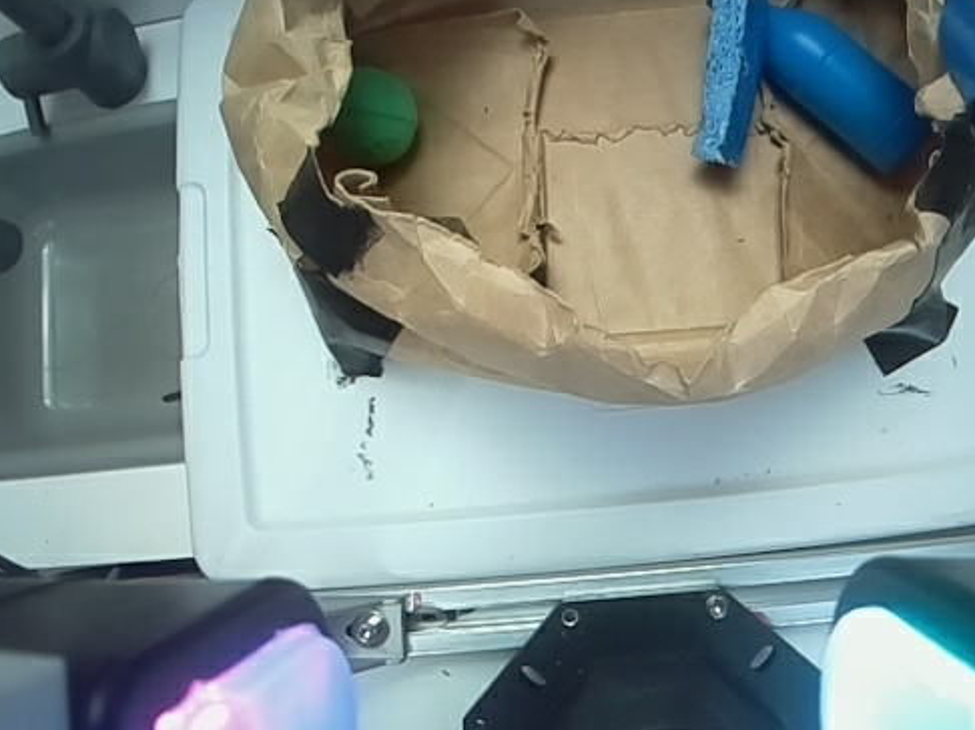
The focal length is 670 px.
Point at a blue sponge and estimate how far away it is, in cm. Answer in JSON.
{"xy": [729, 71], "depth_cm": 25.7}
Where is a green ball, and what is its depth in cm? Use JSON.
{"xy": [378, 117], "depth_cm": 26.5}
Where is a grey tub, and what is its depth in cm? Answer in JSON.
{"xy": [53, 297], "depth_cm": 36.0}
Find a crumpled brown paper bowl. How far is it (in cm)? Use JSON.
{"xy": [614, 355], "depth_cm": 15.9}
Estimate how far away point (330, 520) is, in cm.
28.4
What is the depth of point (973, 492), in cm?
27.6
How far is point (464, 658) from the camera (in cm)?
27.7
